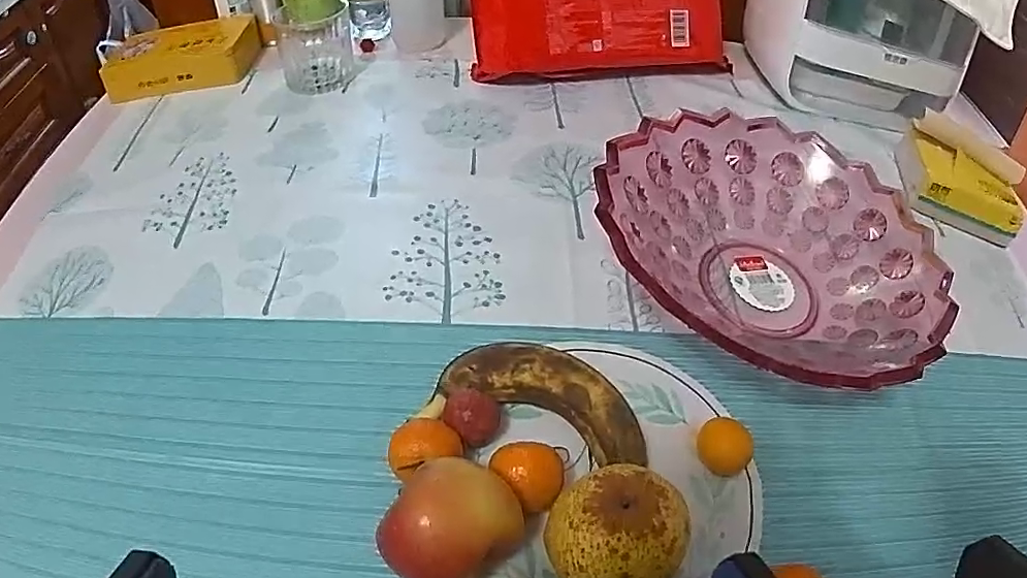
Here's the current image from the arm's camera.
If the robot turned its wrist camera as little as possible so that the yellow box near (x=180, y=59) ended up dead centre, would it turn right or left? left
Cutting a taut straight cable from the camera to each object, which object, the red apple near (x=449, y=523) or the red package near (x=599, y=3), gets the shorter cable? the red apple
If rows were numbered upward starting from the bottom edge, which of the brown banana near (x=568, y=391) or the red apple near (x=449, y=523) would be in a lower-numbered row? the red apple
Would the camera flash's light be weaker by the time it reached the red apple near (x=449, y=523) than at the red package near (x=599, y=3)? no
Scanning the photo from top to bottom, do you reach the brown banana near (x=568, y=391) before the red apple near (x=449, y=523)? yes
If the two objects switched spots, which would shift right in the camera's view, the yellow pear near (x=618, y=530) or the red apple near (x=449, y=523)? the red apple
